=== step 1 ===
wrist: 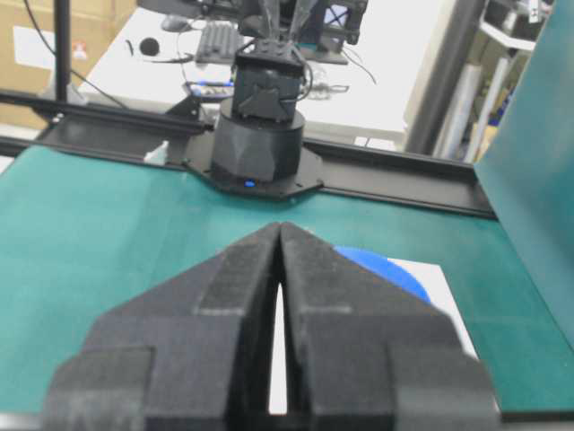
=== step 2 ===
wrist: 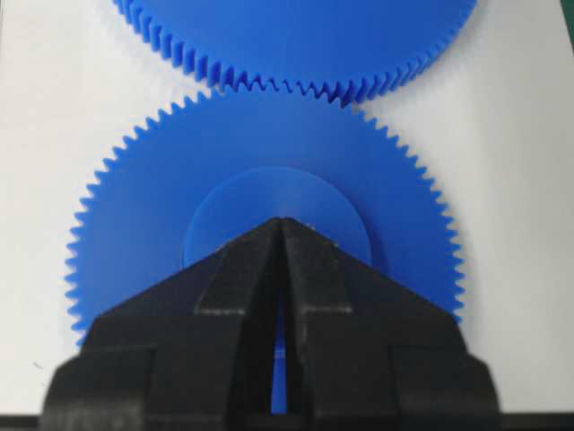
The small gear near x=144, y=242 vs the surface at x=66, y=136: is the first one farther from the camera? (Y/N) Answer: N
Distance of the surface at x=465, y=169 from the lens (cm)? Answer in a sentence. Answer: From the viewpoint of this photo, the surface at x=465, y=169 is 21cm away.
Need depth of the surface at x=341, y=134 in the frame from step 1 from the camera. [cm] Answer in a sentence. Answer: The surface at x=341, y=134 in the frame from step 1 lies at roughly 103cm from the camera.
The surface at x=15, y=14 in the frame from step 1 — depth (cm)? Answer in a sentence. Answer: The camera depth at the surface at x=15, y=14 in the frame from step 1 is 184cm.
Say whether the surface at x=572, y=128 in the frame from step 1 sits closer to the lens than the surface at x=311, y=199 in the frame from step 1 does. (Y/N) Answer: Y
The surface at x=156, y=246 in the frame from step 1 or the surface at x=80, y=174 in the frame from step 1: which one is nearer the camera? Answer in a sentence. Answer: Measured from the camera, the closer of the surface at x=156, y=246 in the frame from step 1 and the surface at x=80, y=174 in the frame from step 1 is the surface at x=156, y=246 in the frame from step 1.
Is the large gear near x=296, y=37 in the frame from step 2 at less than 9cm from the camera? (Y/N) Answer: N
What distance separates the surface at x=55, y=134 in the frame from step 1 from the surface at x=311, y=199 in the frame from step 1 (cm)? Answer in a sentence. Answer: Measured point to point, the surface at x=55, y=134 in the frame from step 1 and the surface at x=311, y=199 in the frame from step 1 are 37cm apart.
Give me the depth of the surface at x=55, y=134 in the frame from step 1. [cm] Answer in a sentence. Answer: Along the camera's viewing axis, the surface at x=55, y=134 in the frame from step 1 is 81cm out.
